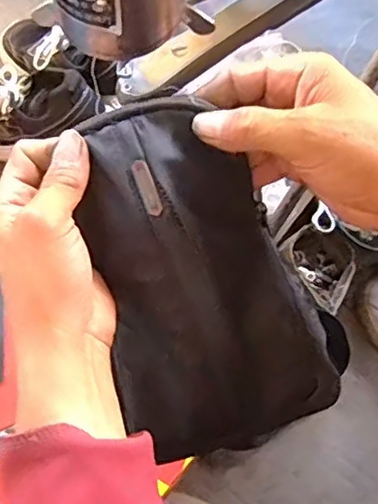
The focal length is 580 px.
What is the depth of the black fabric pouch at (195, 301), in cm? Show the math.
Edges: (158, 97), (242, 449)
Actual size ≈ 22.1 cm
Apparent size = √((242 − 158)² + (449 − 97)²) = 362 px
Distance from the camera = focal length × actual size ÷ apparent size = 580 × 22.1 ÷ 362 = 35.4 cm
